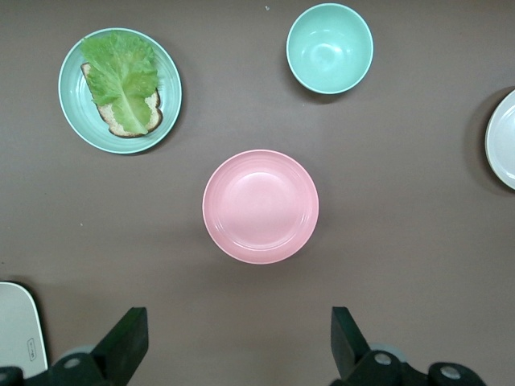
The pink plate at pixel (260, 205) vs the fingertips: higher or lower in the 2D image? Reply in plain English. The pink plate at pixel (260, 205) is higher in the 2D image.
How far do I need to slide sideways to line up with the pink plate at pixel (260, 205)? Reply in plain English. Estimate: 1.0 centimetres to the right.
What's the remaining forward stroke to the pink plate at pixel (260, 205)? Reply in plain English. 39.3 centimetres ahead.
